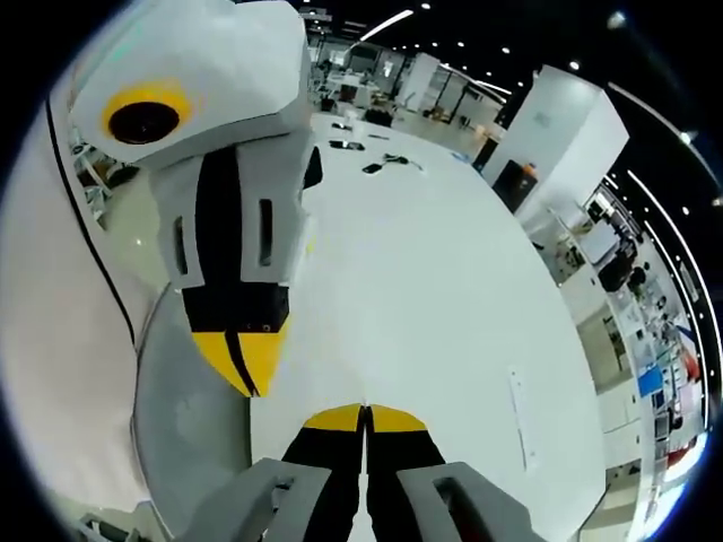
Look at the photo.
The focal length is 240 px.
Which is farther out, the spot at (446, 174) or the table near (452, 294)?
the spot at (446, 174)
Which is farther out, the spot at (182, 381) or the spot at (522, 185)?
the spot at (522, 185)
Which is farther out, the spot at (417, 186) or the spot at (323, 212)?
the spot at (417, 186)
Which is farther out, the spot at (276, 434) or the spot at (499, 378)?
the spot at (499, 378)
